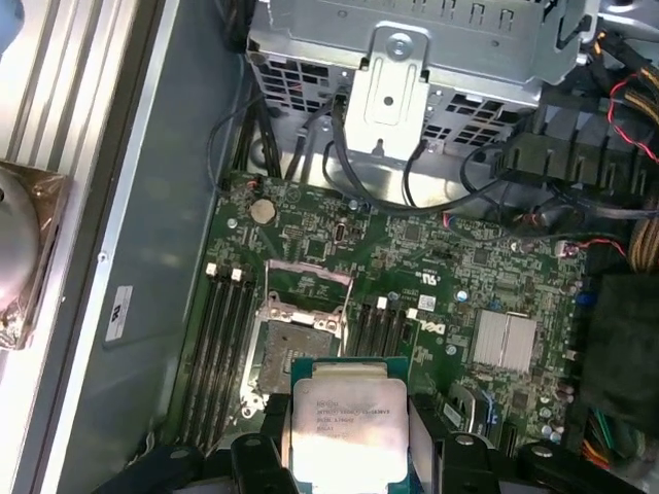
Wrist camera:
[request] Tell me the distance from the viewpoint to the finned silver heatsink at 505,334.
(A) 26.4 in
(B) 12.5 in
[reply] (B) 12.5 in
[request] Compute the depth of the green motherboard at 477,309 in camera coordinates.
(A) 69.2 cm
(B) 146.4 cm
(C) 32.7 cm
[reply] (C) 32.7 cm
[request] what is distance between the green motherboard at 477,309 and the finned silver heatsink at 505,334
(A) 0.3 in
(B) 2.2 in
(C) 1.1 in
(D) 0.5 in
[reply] (C) 1.1 in
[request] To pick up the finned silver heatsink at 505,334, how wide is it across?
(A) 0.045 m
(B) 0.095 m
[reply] (A) 0.045 m
